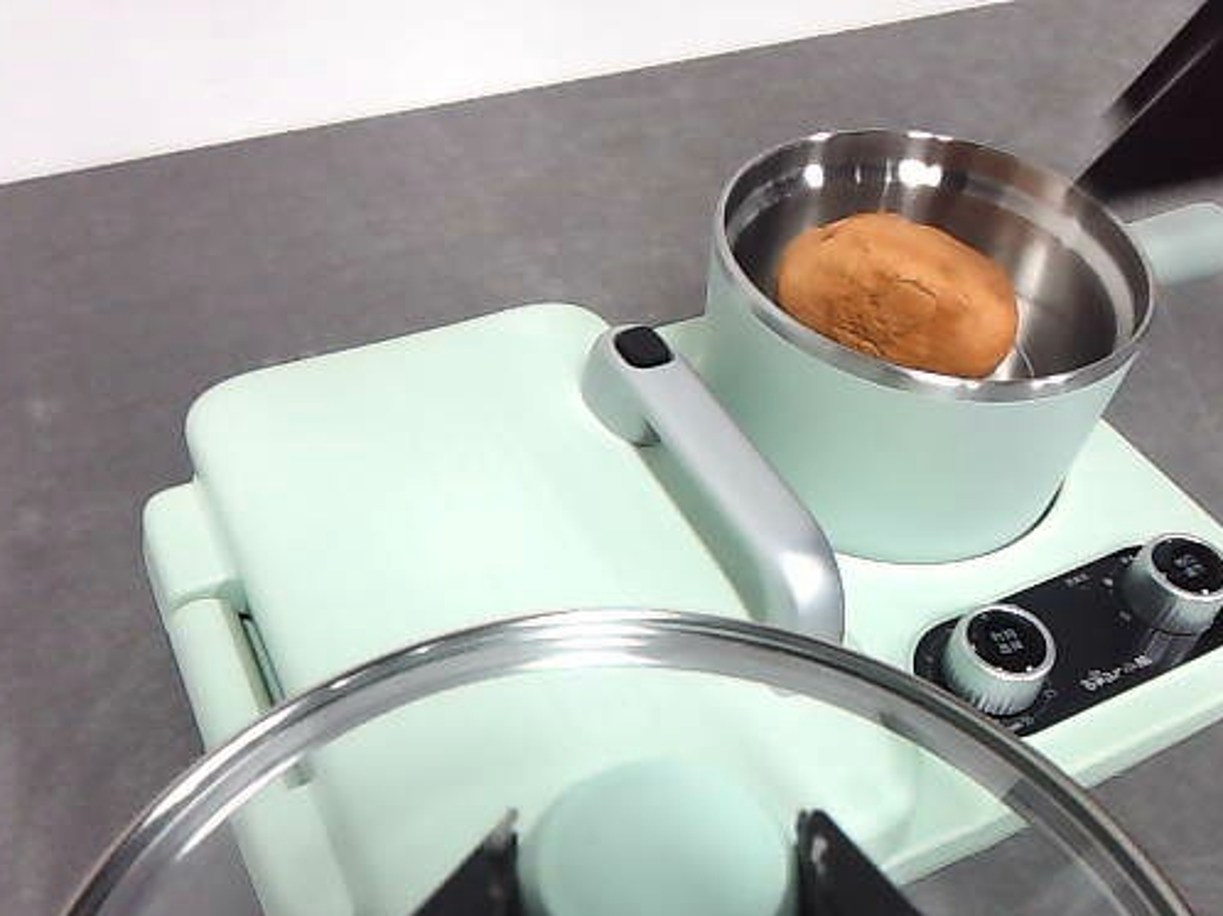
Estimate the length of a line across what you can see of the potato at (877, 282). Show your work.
Real size ≈ 9.2 cm
Edge pixels: (784, 250), (1018, 332)
Size in the image = √((1018 - 784)² + (332 - 250)²) = 248 px
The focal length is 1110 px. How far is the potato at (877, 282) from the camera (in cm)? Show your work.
Depth = focal length · real size / size in the image = 1110 · 9.2 / 248 = 41.2 cm
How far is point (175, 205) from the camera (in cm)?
62.0
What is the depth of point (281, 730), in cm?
17.4
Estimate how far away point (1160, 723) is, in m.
0.380
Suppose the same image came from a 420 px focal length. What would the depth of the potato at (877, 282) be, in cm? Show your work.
Depth = focal length · real size / size in the image = 420 · 9.2 / 248 = 15.6 cm
